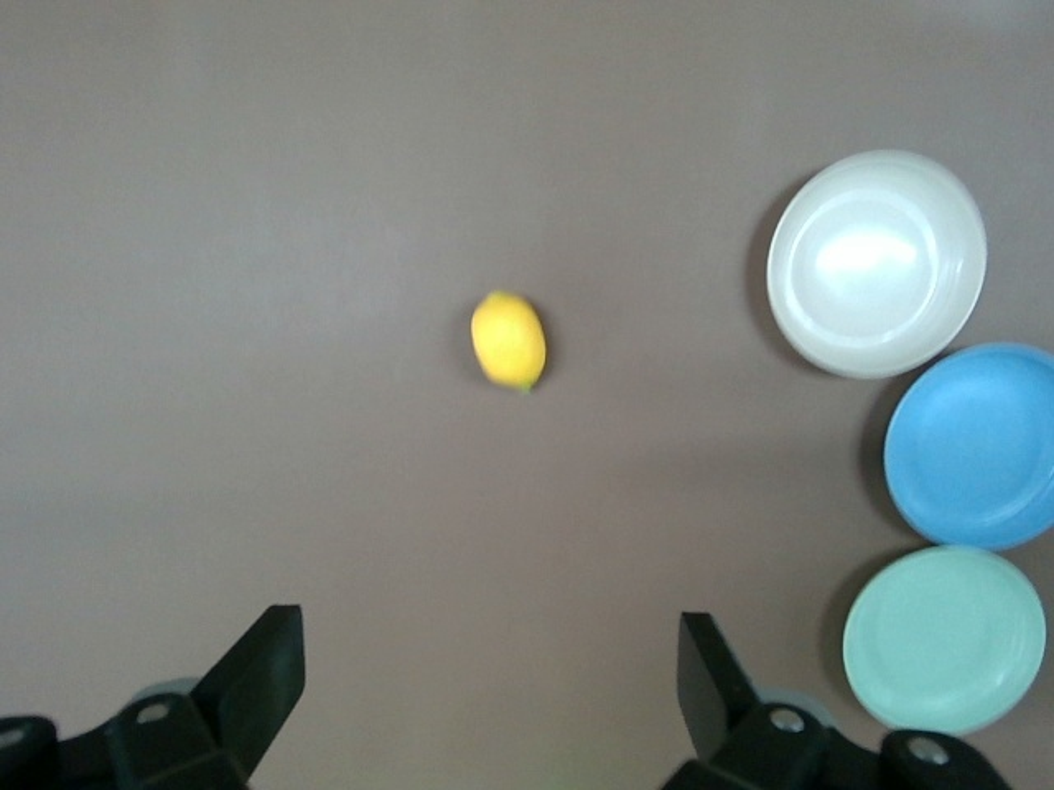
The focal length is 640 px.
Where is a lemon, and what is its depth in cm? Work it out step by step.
Position in the image: (508, 339)
Edges: (497, 292), (521, 390)
Size in the image = sqrt((521 - 497)^2 + (390 - 292)^2) = 101 px
True size: about 9.0 cm
Depth = focal length * true size / size in the image = 640 * 9.0 / 101 = 57.0 cm
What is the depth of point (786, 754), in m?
0.10
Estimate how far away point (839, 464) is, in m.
0.63
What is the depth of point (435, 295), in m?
0.61
